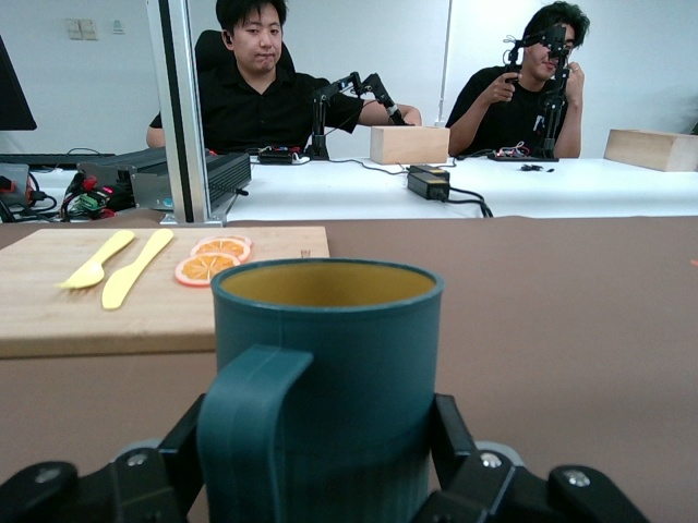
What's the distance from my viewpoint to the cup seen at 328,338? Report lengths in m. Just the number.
0.108
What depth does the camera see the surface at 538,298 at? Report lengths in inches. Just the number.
15.2
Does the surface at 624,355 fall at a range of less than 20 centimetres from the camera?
no
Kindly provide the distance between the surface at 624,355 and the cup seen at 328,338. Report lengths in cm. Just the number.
28.3
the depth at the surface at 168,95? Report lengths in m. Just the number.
0.490
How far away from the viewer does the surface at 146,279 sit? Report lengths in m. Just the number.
0.361
